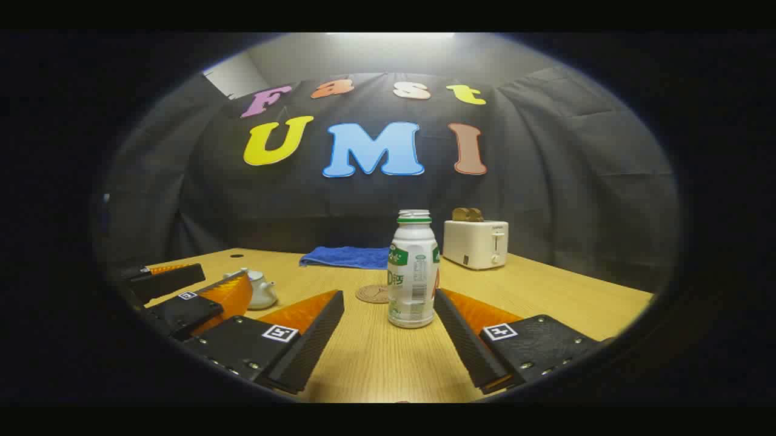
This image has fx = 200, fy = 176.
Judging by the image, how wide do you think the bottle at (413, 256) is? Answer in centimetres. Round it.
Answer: I'd estimate 6 cm.
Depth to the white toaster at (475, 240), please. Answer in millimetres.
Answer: The white toaster at (475, 240) sits about 450 mm away.
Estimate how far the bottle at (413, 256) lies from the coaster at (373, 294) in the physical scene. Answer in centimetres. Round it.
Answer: Roughly 18 cm in a straight line.
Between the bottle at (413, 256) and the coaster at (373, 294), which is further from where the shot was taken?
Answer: The farther one is the coaster.
